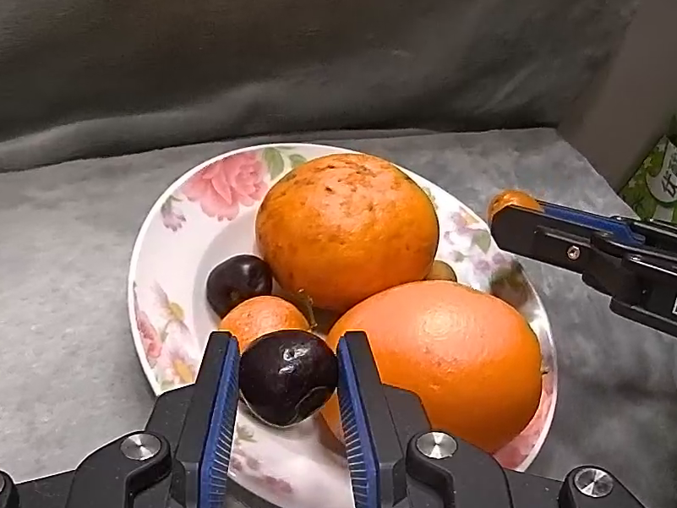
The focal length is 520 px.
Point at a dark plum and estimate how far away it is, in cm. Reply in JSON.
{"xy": [286, 370], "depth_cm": 11.7}
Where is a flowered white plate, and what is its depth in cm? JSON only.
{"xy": [202, 221], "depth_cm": 21.2}
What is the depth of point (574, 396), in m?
0.221
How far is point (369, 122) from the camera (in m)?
0.341
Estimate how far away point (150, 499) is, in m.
0.072
